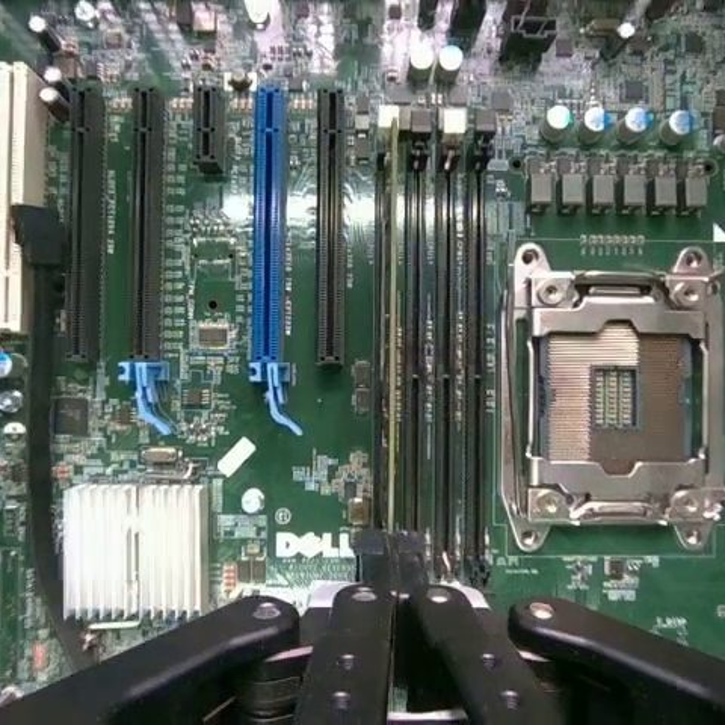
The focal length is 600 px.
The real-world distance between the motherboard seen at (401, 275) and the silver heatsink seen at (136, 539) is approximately 0.122 metres.
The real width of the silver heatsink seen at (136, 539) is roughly 0.045 metres.
